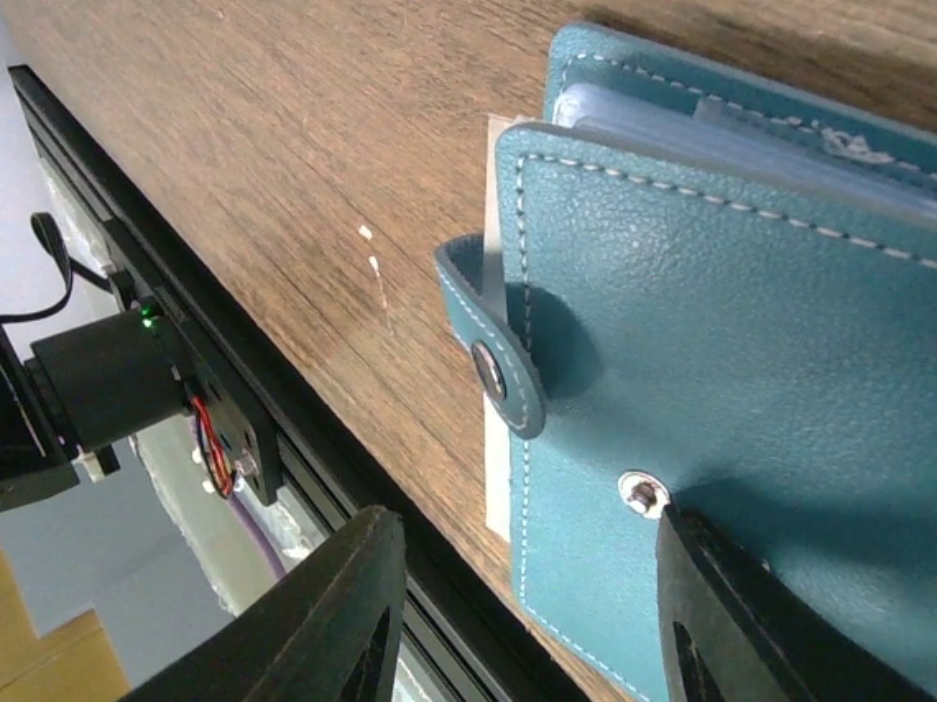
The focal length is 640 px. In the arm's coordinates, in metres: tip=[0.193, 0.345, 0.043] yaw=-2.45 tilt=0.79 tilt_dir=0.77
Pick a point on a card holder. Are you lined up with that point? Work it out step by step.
Card holder: pixel (789, 365)
Going straight down, the gripper lands at: (589, 502)
Offset right in the image ≈ 0.026 m
Offset up in the image ≈ 0.038 m
Image right, in the arm's axes = (cos(yaw), sin(yaw)) = (cos(-2.45), sin(-2.45)) = (-0.770, -0.638)
Image up, in the arm's axes = (-sin(yaw), cos(yaw)) = (0.638, -0.770)
Move = offset right × image right + offset up × image up = 0.026 × (-0.770, -0.638) + 0.038 × (0.638, -0.770) = (0.004, -0.046) m
New position = tip + move = (0.193, 0.345) + (0.004, -0.046) = (0.197, 0.299) m
Distance to move = √(0.004² + (-0.046)²) = 0.046 m
Lined up (within 0.02 m)? 0.046 ≥ 0.02, so no
